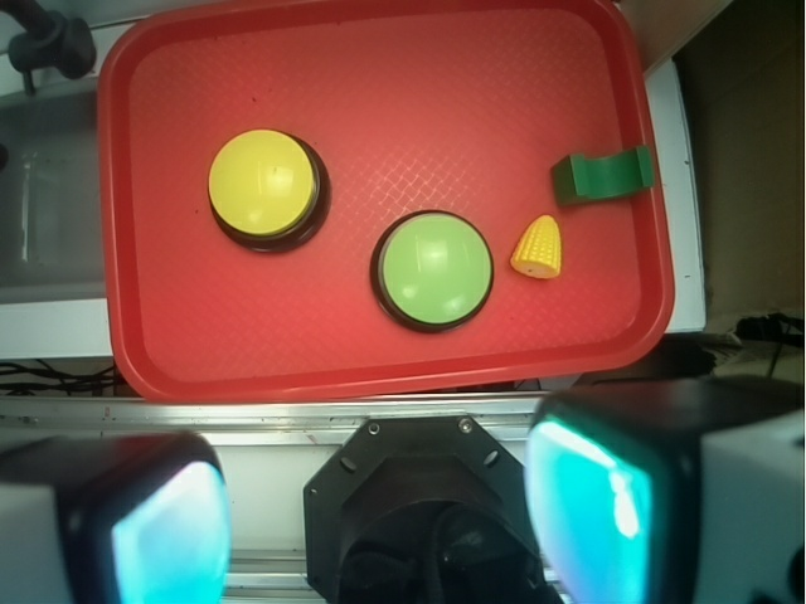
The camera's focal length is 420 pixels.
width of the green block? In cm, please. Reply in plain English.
Roughly 3.2 cm.
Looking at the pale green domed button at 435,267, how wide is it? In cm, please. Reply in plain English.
It measures about 8.1 cm.
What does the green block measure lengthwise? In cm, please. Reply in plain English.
Around 7.0 cm long.
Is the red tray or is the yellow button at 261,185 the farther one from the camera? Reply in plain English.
The red tray is further.
